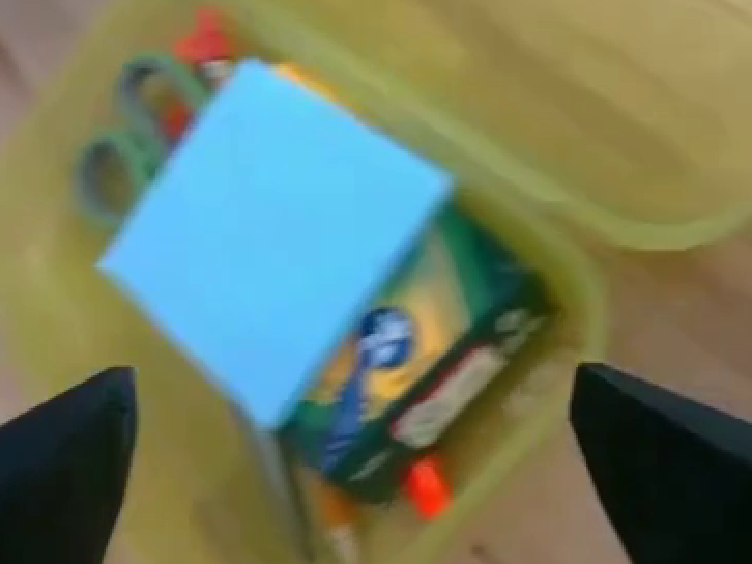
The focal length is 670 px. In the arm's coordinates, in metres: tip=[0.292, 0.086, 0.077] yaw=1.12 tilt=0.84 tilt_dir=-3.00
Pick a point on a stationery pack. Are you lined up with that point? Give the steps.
Stationery pack: pixel (423, 370)
Spot straight below the gripper: (513, 430)
Gap right in the image: about -0.011 m
Gap up in the image: about 0.012 m
Image right, in the arm's axes = (cos(yaw), sin(yaw)) = (cos(1.12), sin(1.12)) = (0.436, 0.900)
Image up, in the arm's axes = (-sin(yaw), cos(yaw)) = (-0.900, 0.436)
Move = gap right * image right + gap up * image up = -0.011 * (0.436, 0.900) + 0.012 * (-0.900, 0.436) = (-0.016, -0.005) m
Goal = tip + move = (0.292, 0.086) + (-0.016, -0.005) = (0.276, 0.081) m
Length of the move = sqrt((-0.016)^2 + (-0.005)^2) = 0.017 m
Lined up (within 0.02 m)? 0.017 < 0.02, so yes
